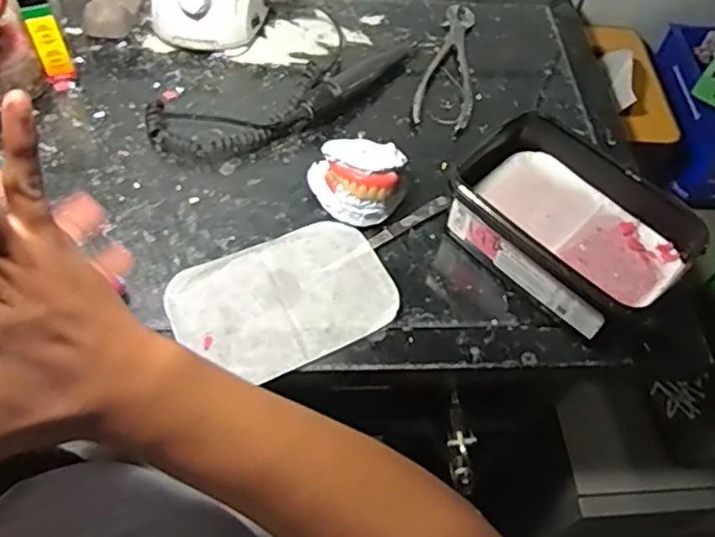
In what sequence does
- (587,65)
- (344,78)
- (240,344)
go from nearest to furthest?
1. (240,344)
2. (344,78)
3. (587,65)

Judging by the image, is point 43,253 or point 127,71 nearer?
point 43,253

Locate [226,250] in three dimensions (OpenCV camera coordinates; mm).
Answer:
(-107, -15, 531)

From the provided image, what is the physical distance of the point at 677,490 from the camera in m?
0.616

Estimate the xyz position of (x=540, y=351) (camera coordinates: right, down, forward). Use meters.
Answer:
(0.144, 0.065, 0.509)

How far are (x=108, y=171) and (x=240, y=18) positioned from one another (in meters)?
0.208

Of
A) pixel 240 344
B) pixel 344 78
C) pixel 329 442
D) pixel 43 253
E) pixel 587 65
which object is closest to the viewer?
pixel 43 253

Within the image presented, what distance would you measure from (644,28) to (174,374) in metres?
0.845

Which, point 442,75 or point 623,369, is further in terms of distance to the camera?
point 442,75

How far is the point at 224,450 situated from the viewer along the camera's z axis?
0.336 m

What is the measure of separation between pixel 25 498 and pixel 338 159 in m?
0.333

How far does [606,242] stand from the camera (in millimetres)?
530

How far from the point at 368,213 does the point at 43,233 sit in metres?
0.282

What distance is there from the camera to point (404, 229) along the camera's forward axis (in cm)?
55.9

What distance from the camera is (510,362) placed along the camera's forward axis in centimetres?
50.0

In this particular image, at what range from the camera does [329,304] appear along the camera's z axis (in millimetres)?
512

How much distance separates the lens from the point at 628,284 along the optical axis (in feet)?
1.672

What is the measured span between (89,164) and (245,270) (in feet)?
0.587

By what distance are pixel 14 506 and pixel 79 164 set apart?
288mm

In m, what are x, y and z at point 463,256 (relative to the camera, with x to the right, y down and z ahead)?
(0.090, -0.010, 0.552)

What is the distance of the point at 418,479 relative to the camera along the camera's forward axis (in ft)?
1.241

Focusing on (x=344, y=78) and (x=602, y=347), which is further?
(x=344, y=78)

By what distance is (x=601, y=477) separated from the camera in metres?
0.621
